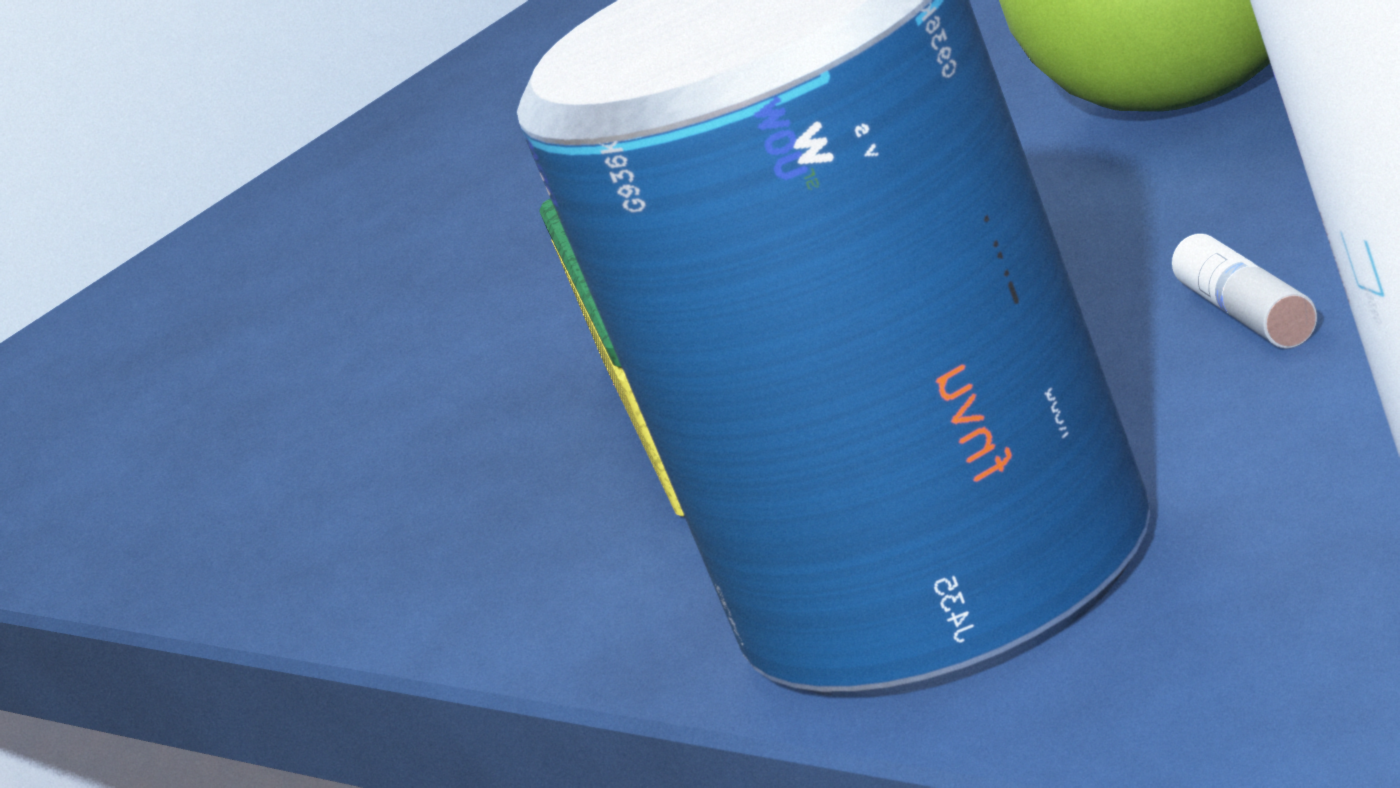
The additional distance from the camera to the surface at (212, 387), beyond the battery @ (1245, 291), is 19.7 centimeters.
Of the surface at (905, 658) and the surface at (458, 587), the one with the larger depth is the surface at (458, 587).
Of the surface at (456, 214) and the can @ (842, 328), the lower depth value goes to the can @ (842, 328).
